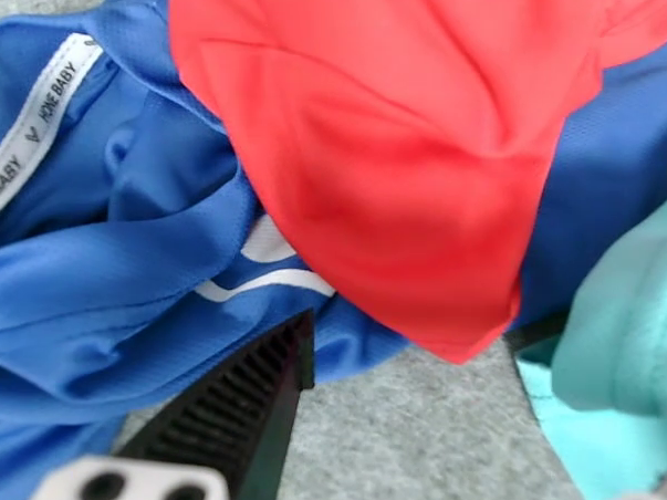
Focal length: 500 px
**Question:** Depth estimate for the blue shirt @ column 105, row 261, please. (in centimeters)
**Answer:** Approximately 11.0 centimeters.

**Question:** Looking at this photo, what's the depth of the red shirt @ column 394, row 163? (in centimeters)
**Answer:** Roughly 11.8 centimeters.

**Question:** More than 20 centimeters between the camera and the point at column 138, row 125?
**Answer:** No

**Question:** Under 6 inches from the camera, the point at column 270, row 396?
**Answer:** Yes

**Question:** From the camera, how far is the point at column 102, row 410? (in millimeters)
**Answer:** Looks like 114 millimeters.

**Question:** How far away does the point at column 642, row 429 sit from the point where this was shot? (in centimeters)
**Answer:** I'd say 12.1 centimeters.

